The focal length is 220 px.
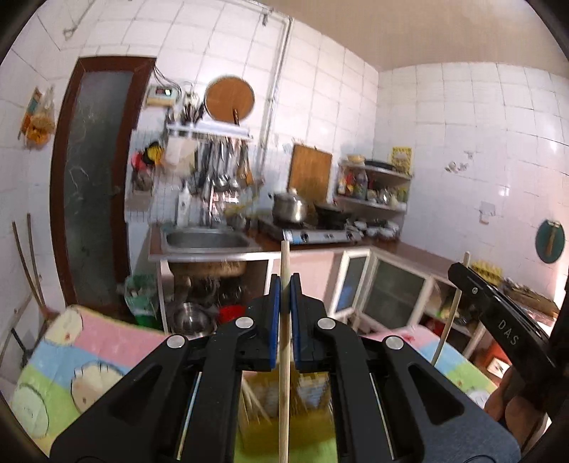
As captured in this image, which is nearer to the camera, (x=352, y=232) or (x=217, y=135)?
(x=217, y=135)

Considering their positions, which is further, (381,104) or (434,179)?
(381,104)

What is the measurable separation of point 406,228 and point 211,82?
6.869ft

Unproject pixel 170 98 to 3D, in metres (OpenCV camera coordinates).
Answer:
(-0.719, -0.810, 1.087)

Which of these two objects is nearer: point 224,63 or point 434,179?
point 224,63

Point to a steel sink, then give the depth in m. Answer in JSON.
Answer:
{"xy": [207, 240], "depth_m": 1.160}

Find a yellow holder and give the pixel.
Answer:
(311,422)

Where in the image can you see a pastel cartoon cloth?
(70, 363)

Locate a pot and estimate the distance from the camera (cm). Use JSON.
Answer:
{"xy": [290, 208], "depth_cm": 136.7}

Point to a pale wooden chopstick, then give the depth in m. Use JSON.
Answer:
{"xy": [284, 356], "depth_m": 0.101}

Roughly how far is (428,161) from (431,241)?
29.85 inches

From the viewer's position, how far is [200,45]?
1.080 m

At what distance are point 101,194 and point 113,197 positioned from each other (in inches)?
3.66

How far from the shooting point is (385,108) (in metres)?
2.066

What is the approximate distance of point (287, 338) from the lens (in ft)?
0.345

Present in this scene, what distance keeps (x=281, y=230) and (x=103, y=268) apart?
1288mm

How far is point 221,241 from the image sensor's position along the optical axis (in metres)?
1.196

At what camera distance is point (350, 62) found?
5.902 ft

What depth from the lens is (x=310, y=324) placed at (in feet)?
0.270

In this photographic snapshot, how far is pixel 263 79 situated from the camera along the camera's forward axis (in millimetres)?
1410

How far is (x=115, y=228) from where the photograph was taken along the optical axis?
45.09 inches

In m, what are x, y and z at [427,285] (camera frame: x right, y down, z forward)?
(0.964, 0.396, 1.214)
